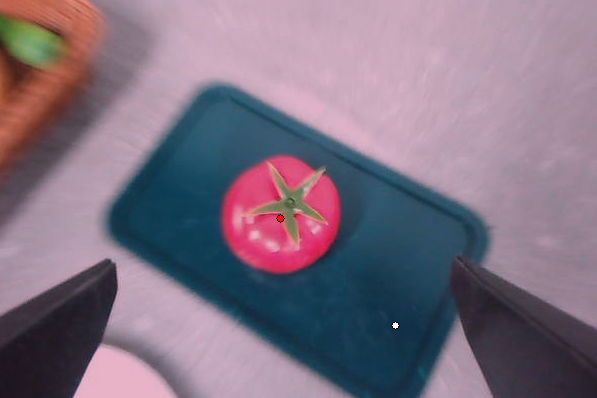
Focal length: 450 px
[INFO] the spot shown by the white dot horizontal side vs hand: right
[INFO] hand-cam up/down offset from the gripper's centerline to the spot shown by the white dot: down 15 cm
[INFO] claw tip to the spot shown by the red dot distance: 17 cm
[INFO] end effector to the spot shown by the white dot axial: 16 cm
